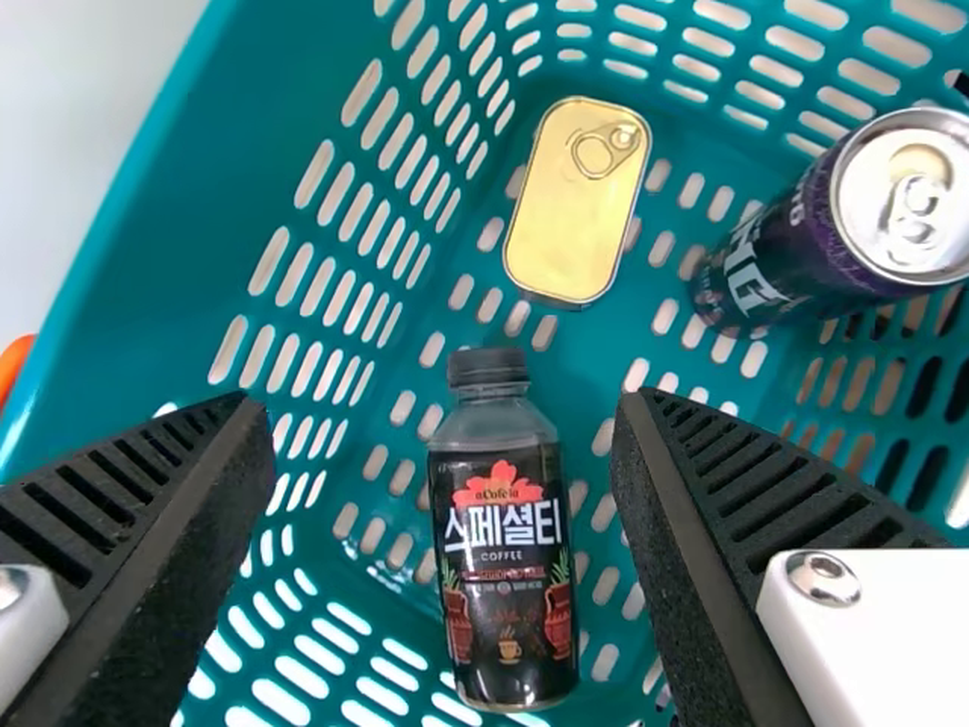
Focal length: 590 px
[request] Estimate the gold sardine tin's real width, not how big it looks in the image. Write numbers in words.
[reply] Five centimetres
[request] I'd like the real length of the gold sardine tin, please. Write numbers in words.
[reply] Ten centimetres
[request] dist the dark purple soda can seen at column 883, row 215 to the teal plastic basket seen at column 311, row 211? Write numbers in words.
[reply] Nineteen centimetres
